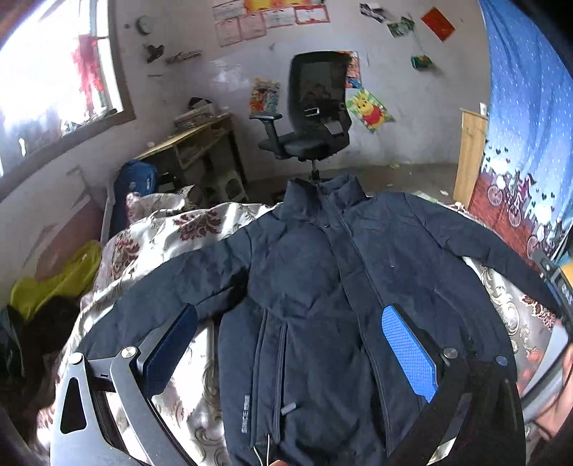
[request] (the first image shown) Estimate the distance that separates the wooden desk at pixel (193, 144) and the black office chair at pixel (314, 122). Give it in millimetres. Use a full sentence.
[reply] The estimated distance from the black office chair at pixel (314, 122) to the wooden desk at pixel (193, 144) is 693 mm.
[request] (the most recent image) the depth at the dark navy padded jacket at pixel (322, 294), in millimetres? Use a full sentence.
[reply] The depth at the dark navy padded jacket at pixel (322, 294) is 390 mm.
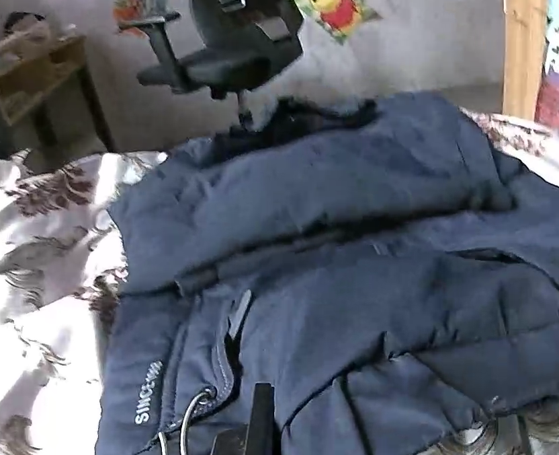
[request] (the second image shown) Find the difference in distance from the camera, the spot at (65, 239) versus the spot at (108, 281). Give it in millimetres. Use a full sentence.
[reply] The additional distance from the camera to the spot at (65, 239), beyond the spot at (108, 281), is 79 mm.
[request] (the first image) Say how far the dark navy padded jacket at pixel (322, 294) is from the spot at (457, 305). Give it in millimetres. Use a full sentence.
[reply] In the real scene, the dark navy padded jacket at pixel (322, 294) and the spot at (457, 305) are separated by 265 mm, point to point.
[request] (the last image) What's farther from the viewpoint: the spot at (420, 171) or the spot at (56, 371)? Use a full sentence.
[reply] Between the spot at (56, 371) and the spot at (420, 171), the one that lies farther from the camera is the spot at (420, 171).
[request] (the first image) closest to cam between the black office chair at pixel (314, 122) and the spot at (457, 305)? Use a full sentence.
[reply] Between the black office chair at pixel (314, 122) and the spot at (457, 305), the one closer to the camera is the spot at (457, 305).
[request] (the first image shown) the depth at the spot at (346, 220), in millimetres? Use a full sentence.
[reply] The distance from the camera to the spot at (346, 220) is 559 mm.
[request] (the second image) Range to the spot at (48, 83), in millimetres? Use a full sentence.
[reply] The spot at (48, 83) sits 1232 mm from the camera.
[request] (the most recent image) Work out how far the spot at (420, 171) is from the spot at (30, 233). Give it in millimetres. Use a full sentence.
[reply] The spot at (420, 171) and the spot at (30, 233) are 486 mm apart.
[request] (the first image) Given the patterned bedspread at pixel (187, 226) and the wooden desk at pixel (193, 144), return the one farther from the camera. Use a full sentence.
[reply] Between the patterned bedspread at pixel (187, 226) and the wooden desk at pixel (193, 144), the greater distance from the camera belongs to the wooden desk.
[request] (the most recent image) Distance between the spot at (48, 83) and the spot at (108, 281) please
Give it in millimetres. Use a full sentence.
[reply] distance from the spot at (48, 83) to the spot at (108, 281) is roughly 1157 mm
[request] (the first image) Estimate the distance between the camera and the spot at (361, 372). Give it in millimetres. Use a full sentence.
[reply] The spot at (361, 372) lies at roughly 256 mm from the camera.
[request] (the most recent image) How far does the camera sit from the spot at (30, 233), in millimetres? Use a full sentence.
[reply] In camera coordinates, the spot at (30, 233) has a depth of 480 mm.
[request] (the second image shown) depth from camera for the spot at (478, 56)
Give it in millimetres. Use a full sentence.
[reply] The spot at (478, 56) has a depth from the camera of 2174 mm.
